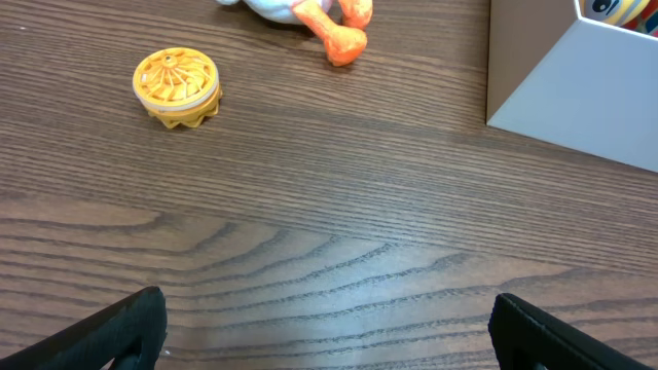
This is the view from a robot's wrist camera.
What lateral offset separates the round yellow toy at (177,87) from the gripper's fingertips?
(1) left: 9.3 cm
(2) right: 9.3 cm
1

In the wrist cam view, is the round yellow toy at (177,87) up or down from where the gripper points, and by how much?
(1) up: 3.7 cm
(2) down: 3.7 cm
1

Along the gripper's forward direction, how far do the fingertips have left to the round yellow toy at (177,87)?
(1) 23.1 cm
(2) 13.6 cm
2

